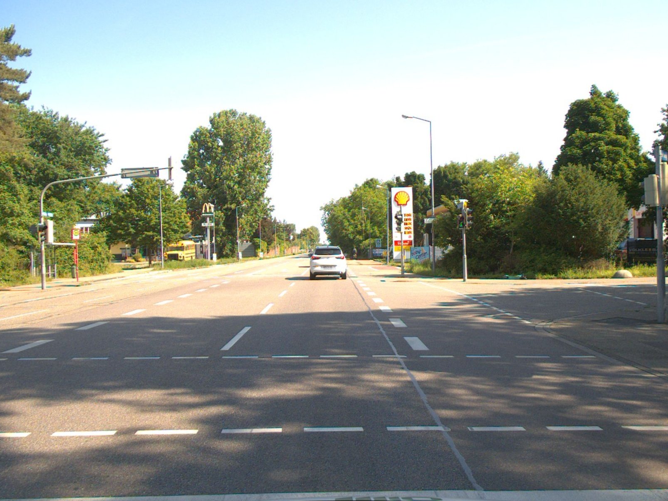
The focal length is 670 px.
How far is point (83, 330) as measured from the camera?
43.8ft

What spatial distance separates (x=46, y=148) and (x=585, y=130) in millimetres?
48428

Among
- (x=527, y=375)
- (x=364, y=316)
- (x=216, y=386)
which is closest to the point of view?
(x=216, y=386)

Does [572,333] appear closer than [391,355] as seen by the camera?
No

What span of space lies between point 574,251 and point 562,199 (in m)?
2.50

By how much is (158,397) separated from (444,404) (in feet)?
9.81

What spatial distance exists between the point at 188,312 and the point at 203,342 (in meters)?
5.67

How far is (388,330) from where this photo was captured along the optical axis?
12.8 metres

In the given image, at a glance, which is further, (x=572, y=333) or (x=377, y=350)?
(x=572, y=333)

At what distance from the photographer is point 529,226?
34719mm

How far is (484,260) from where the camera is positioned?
35867mm

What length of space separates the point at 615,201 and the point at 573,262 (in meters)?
3.47

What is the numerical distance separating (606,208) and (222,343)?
82.3 ft

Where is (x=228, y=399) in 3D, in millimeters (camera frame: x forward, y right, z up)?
(7086, -1104, -1483)

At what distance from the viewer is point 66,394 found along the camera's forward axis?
7468mm

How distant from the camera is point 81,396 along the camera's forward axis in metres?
7.23

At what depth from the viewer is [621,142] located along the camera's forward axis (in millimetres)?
36840

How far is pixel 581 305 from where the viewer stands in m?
17.3

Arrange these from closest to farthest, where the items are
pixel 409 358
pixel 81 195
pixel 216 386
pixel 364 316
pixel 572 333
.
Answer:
pixel 216 386
pixel 409 358
pixel 572 333
pixel 364 316
pixel 81 195

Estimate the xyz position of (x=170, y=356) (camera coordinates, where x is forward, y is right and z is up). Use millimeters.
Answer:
(10045, -2410, -1490)

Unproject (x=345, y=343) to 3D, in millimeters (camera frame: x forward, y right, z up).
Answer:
(11009, 186, -1443)

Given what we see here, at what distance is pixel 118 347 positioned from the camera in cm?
1099
